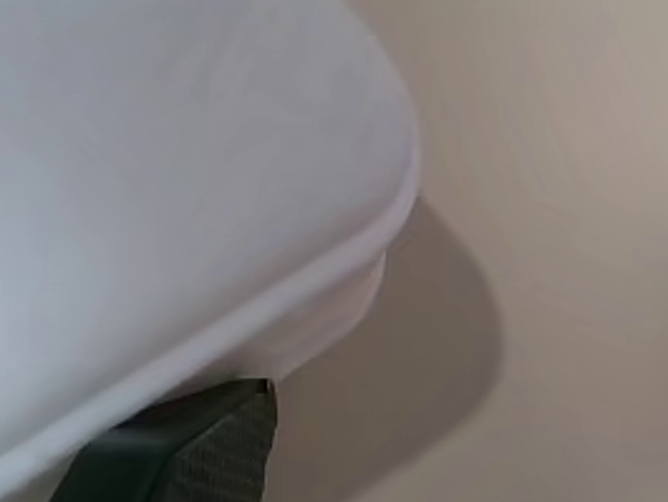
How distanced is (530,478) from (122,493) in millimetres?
65

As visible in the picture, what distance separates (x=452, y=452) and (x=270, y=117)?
4.9 cm

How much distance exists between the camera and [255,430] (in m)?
0.086

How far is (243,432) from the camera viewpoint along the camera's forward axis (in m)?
0.082

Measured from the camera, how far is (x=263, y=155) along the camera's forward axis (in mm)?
98

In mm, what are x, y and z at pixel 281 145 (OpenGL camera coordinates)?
(-5, 10, -99)

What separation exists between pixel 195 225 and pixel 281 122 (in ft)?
0.047

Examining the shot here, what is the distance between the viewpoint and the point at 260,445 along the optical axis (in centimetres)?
8.7

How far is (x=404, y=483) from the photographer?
0.391ft

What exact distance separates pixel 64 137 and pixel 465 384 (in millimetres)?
58

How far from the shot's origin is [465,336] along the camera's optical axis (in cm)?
13.1

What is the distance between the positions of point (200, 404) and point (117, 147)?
0.027m

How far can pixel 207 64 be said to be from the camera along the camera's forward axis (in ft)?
0.336

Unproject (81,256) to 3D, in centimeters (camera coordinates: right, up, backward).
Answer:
(-2.1, -0.1, -9.1)

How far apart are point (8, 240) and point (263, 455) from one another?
29 millimetres

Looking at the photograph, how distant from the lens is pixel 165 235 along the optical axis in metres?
0.092

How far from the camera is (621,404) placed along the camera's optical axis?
12.8 centimetres

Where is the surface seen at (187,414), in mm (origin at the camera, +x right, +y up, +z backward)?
(-11, -13, -81)
